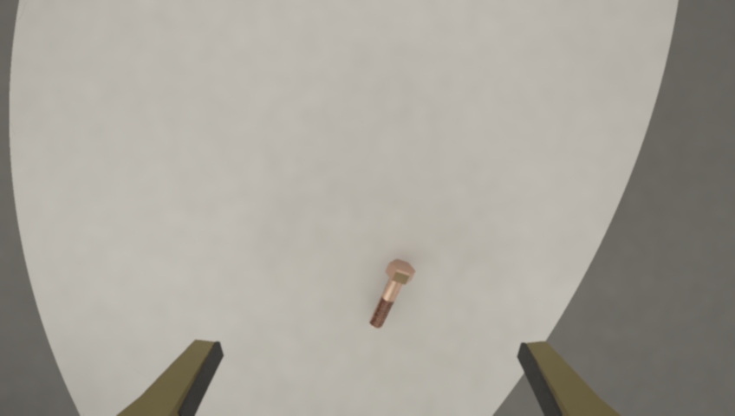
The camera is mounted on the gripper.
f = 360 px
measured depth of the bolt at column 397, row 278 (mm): 108
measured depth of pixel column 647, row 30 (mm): 82
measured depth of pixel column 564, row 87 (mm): 92
